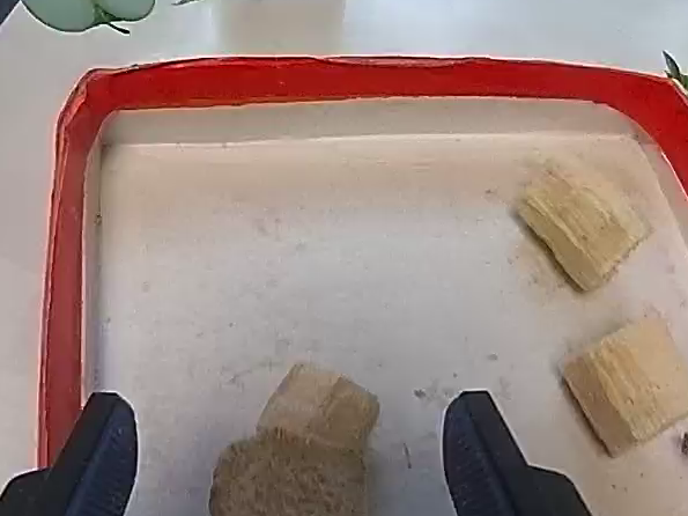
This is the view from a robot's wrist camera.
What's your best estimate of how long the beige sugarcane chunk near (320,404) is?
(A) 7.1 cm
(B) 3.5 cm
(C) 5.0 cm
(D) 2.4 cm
(D)
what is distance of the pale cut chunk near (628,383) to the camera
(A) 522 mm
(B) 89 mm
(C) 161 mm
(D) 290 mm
(C)
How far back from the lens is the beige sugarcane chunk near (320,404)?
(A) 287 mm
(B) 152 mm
(B)
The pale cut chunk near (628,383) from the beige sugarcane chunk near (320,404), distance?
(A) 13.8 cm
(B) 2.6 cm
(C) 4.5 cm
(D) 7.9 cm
(D)
